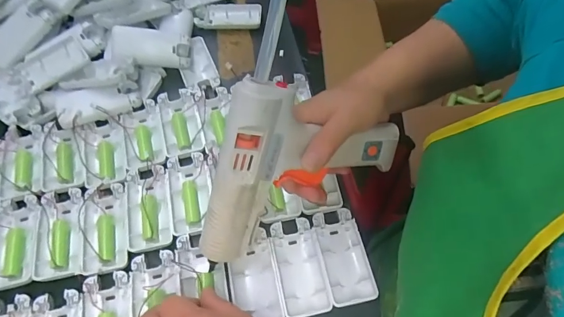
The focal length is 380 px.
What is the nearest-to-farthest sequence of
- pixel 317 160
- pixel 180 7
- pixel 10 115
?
pixel 317 160 → pixel 10 115 → pixel 180 7

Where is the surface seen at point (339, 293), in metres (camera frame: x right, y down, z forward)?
(0.055, 0.129, 0.366)

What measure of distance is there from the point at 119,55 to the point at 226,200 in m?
0.282

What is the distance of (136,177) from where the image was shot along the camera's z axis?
0.435 meters

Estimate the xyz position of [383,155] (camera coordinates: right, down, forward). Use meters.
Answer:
(0.097, -0.002, 0.365)

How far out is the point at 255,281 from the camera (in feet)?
1.256

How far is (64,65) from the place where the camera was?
499mm

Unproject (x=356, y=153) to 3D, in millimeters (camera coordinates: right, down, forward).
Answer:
(70, -4, 357)

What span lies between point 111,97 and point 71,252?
0.627 ft

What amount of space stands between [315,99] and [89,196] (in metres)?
0.267

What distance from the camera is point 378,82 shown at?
1.133ft

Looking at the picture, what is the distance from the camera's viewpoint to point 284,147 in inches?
13.03

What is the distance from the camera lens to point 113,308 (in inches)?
14.69

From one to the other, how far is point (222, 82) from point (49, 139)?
22.0cm

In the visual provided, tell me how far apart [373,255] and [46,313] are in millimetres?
345

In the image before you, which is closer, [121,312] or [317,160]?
[317,160]

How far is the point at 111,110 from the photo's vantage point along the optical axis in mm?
477

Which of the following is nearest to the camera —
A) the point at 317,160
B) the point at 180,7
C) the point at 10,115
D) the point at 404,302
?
the point at 404,302

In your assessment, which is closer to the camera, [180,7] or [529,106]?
[529,106]

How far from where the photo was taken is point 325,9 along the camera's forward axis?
32.82 inches

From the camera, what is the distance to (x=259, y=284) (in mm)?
381

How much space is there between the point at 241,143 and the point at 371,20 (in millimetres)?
664

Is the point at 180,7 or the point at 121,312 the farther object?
the point at 180,7
